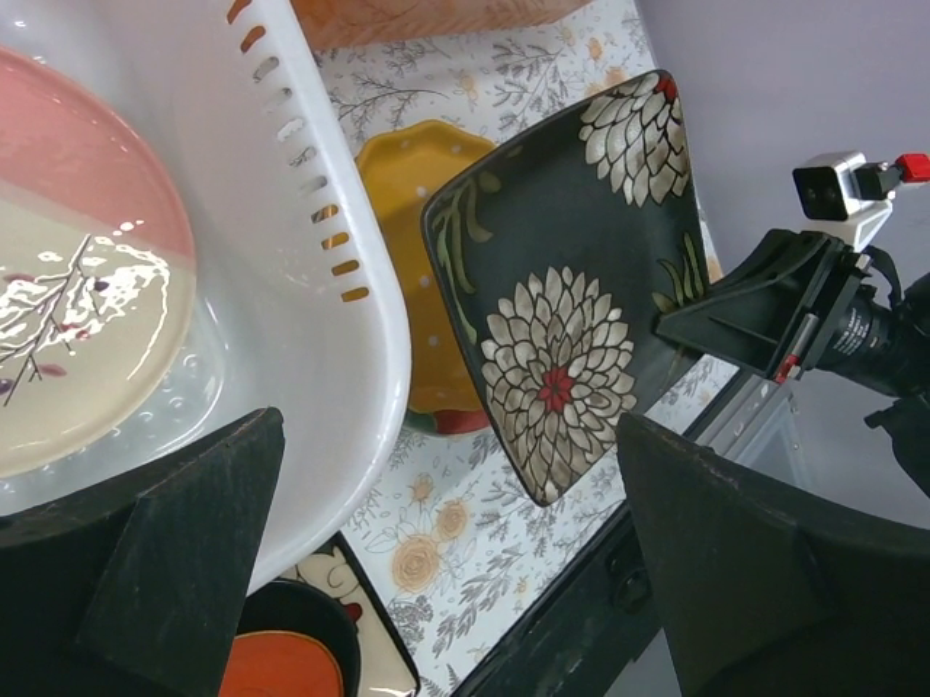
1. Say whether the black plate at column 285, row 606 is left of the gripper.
Yes.
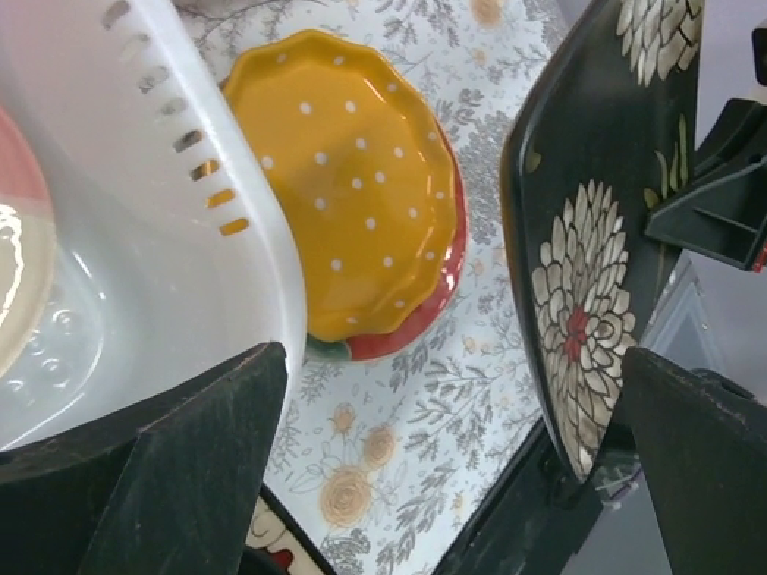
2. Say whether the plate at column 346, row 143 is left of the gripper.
Yes.
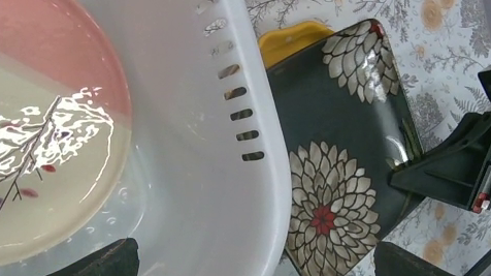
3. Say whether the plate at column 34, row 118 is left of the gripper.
Yes.
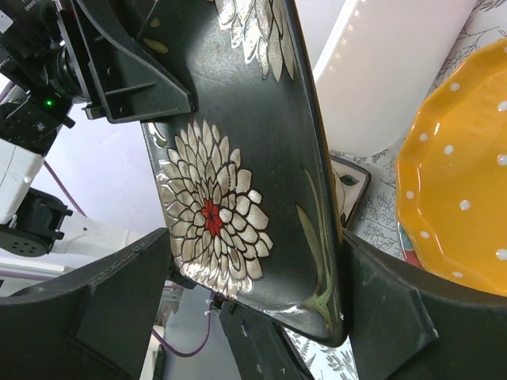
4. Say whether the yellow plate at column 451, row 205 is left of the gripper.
No.
